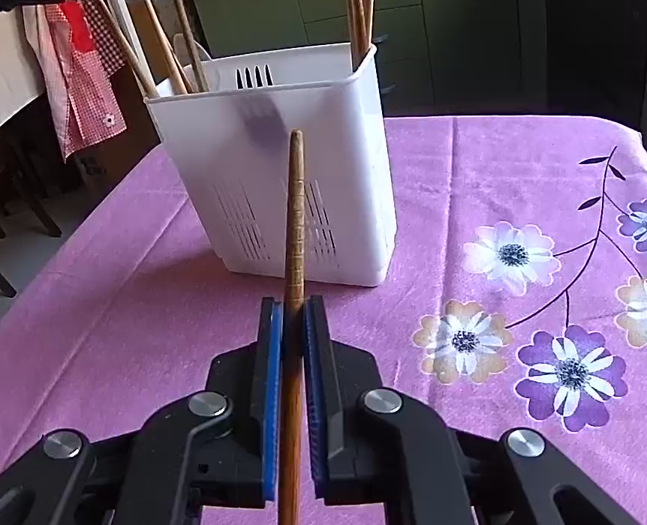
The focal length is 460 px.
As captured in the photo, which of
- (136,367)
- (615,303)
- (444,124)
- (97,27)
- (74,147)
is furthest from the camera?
(74,147)

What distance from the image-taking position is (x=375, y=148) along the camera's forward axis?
0.877ft

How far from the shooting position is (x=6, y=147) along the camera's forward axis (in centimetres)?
160.9

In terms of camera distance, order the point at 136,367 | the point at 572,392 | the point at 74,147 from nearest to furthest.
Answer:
the point at 572,392 < the point at 136,367 < the point at 74,147

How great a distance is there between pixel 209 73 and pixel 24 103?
1.142 meters

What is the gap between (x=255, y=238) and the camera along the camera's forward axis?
1.073ft

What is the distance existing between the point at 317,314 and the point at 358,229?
180mm

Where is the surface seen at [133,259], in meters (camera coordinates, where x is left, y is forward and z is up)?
(0.177, 0.410, 0.000)

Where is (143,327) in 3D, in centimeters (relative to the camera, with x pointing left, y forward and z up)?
(14.0, 34.3, -5.4)

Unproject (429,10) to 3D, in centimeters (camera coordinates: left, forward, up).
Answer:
(-42.9, 155.4, 95.1)

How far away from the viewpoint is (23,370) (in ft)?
1.062

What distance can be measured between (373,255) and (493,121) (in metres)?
0.264

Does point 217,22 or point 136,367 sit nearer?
point 136,367

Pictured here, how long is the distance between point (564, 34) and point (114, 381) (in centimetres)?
152.4

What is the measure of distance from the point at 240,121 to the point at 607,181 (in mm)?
320

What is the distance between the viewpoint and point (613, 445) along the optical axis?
20.4 cm

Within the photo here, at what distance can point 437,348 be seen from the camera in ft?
0.924

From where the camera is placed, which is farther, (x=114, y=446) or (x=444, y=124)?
(x=444, y=124)

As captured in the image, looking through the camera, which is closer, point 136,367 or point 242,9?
point 136,367

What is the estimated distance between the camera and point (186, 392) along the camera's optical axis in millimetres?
291

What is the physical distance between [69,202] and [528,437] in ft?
7.745

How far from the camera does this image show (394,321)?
0.304 metres

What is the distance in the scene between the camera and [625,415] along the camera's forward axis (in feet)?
0.698
